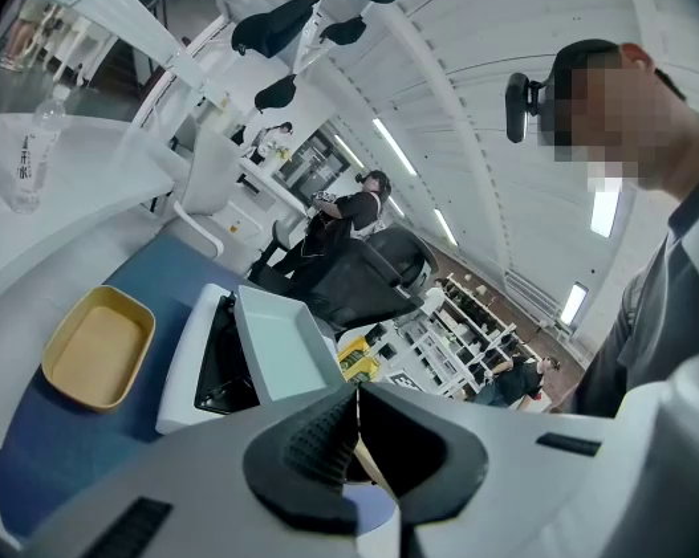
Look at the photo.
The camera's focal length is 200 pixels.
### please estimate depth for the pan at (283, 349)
13.4 in

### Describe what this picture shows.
A wide-angle view past dark gripper fingers shows shallow trays on a blue surface in a bright white indoor workspace, with chairs and several people around.

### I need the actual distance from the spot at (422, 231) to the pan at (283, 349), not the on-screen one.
197.5 in

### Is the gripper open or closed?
Closed or nearly closed

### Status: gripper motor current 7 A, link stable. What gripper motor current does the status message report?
The gripper motor current is 7 A.

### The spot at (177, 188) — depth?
25.7 in

